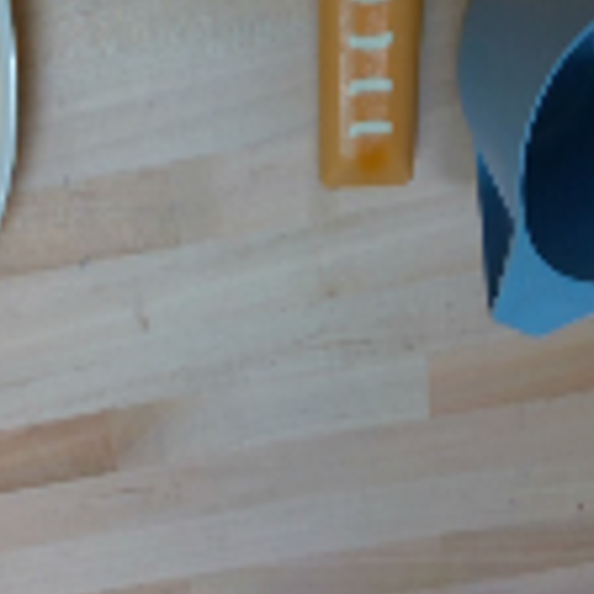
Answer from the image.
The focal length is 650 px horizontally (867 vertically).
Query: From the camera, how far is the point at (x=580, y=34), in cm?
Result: 21.0 centimetres
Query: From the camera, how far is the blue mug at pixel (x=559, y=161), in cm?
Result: 30.7 centimetres
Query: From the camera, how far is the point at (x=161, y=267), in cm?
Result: 34.0 centimetres
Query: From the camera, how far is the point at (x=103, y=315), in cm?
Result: 34.8 centimetres
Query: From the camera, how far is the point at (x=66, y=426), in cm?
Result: 37.3 centimetres
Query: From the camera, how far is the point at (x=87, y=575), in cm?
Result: 41.4 centimetres
